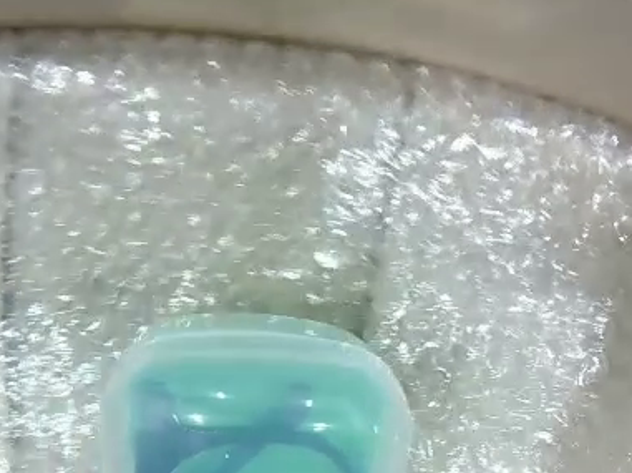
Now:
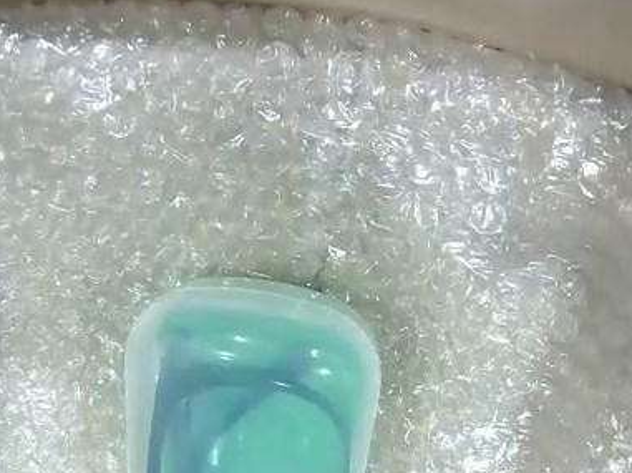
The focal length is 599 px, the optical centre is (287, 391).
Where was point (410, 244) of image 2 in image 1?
[453, 290]
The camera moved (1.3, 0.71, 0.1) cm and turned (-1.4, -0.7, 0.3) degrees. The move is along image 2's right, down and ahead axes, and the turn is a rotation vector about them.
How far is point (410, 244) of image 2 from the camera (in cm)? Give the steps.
Same point in image 1: (453, 290)
Lens distortion: small
Corrected for the turn = (453, 290) rotated by (1.4, 0.7, -0.3) degrees = (461, 274)
Parallax in x = 461 - 410 = 51 px
Pixels from centre = 461 - 287 = 174 px
Depth = (focal length · move right - pixels from centre · move ahead) / parallax = (599 · 1.3 - 174 · 0.1) / 51 = (778.7 - 17.4) / 51 = 761.3 / 51 = 14.9 cm
